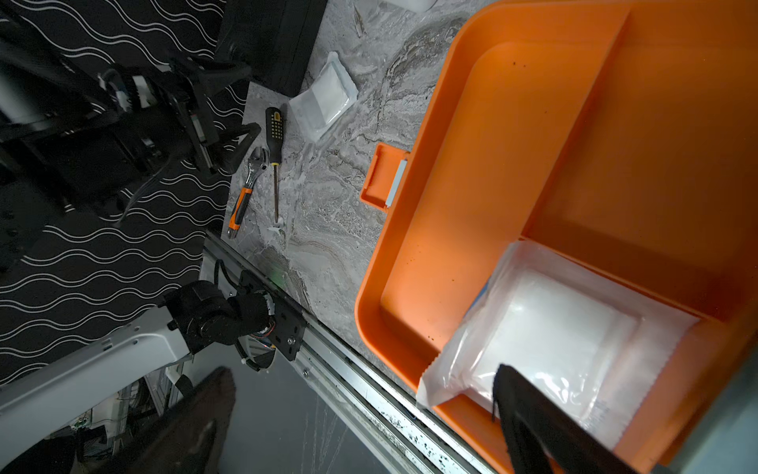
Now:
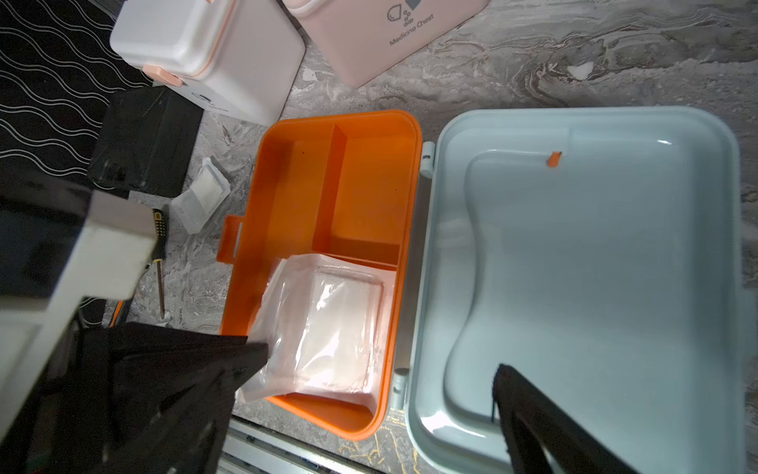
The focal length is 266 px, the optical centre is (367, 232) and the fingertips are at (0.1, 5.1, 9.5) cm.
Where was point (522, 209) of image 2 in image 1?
out of view
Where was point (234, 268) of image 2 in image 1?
[383, 215]
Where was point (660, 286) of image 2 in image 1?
out of view
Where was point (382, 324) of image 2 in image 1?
[620, 374]
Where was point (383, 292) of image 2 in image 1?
[639, 330]
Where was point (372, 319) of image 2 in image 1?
[606, 361]
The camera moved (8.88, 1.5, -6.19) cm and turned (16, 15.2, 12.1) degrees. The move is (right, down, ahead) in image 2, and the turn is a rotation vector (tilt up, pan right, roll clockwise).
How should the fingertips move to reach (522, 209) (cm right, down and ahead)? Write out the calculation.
Match in image 1: out of view, so can't triangulate
Depth by eye ≈ 18.4 cm
Right of the camera = (x - centre x) · depth / focal length = (522 - 367) · 18.4 / 266 = 10.7 cm
Down from the camera = (y - centre y) · depth / focal length = (209 - 232) · 18.4 / 266 = -1.6 cm
Offset = (right, down, depth) - fingertips = (10.7, -1.6, 18.4) - (0.1, 5.1, 9.5) = (10.6, -6.7, 8.9) cm
If I closed now, would that point be between the fingertips? no
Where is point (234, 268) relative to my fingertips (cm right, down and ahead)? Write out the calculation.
Match in image 1: (383, 215)
Lens distortion: small
With the camera's turn undone = (383, 215) rotated by (-16, -15.2, -12.1) degrees = (315, 295)
Disparity in x = 315 - 234 = 81 px
Pixels from centre = 315 - 367 = -52 px
Depth = (focal length · move right - pixels from centre · move ahead) / disparity = (266 · 8.88 - (-52) · (-6.19)) / 81 = (2362.08 - 321.88) / 81 = 2040.2 / 81 = 25.2 cm
Right of the camera ≈ -12.6 cm
Down from the camera ≈ 3.2 cm
Offset = (right, down, depth) - fingertips = (-12.6, 3.2, 25.2) - (0.1, 5.1, 9.5) = (-12.7, -1.9, 15.7) cm
If I closed now, would that point be between the fingertips? no
